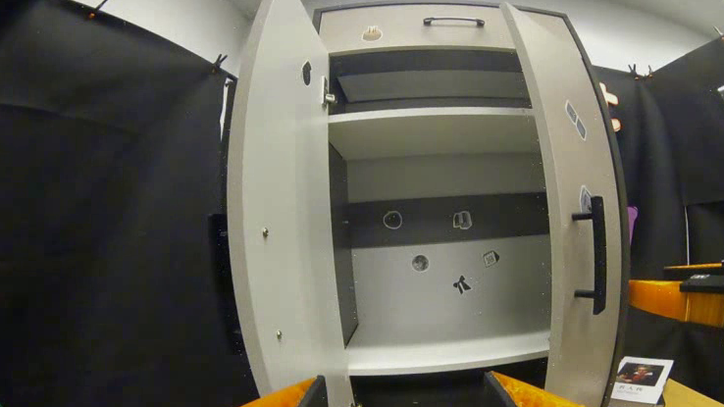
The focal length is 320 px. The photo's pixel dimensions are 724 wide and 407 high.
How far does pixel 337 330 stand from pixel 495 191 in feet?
1.64

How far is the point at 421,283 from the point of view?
2.228 ft

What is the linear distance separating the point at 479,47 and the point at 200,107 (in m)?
0.90

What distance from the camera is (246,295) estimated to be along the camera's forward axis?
0.686 ft

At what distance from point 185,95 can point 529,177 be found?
106.2 cm

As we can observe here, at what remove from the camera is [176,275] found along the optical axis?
0.80 metres

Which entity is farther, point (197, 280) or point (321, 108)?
point (197, 280)

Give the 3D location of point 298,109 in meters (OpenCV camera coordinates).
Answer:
(-0.076, -0.124, 0.350)

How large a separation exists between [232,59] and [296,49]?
1.00 m

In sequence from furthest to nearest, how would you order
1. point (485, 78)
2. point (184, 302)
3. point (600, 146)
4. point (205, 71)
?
point (205, 71) > point (184, 302) > point (485, 78) > point (600, 146)

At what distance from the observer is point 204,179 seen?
0.98 meters

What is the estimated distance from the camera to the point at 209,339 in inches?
33.60

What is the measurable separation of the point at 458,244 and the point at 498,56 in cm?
46.4

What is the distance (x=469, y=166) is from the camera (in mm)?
697

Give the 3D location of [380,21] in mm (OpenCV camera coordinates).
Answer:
(16, -381, 489)

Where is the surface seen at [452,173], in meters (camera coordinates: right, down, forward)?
(0.202, -0.082, 0.698)

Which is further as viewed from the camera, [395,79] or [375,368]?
[395,79]

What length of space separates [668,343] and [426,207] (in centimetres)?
121.2

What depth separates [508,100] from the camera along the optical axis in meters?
0.70

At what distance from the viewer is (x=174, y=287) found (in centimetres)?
78.0

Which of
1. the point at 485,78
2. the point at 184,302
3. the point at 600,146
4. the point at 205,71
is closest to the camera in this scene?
the point at 600,146

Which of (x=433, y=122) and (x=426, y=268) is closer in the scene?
(x=433, y=122)

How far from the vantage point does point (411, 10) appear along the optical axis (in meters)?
0.49
